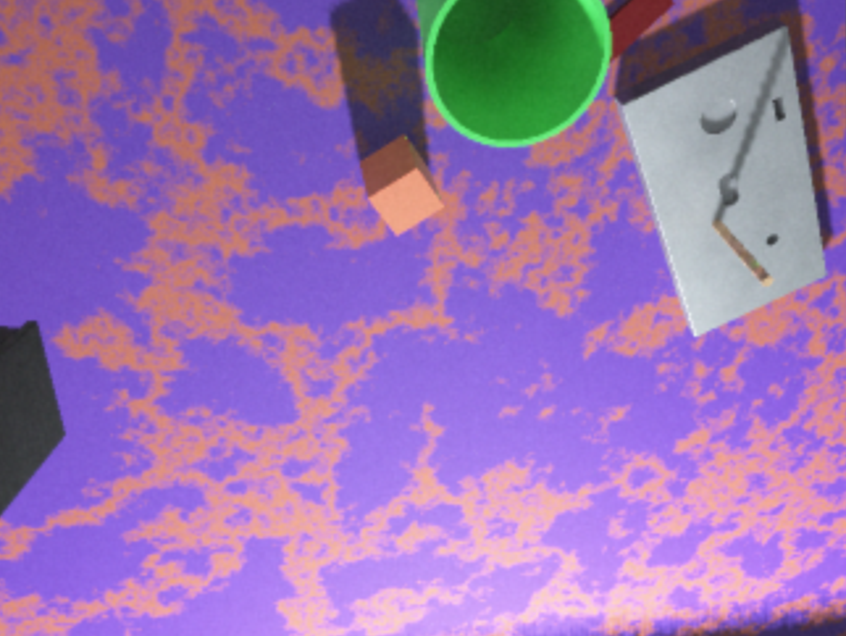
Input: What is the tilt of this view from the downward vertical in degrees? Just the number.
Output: 39
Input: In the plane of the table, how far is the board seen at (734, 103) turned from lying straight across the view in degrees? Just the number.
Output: 65
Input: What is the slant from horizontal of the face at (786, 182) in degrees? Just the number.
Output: 0
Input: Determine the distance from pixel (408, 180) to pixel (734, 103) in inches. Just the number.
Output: 8.1
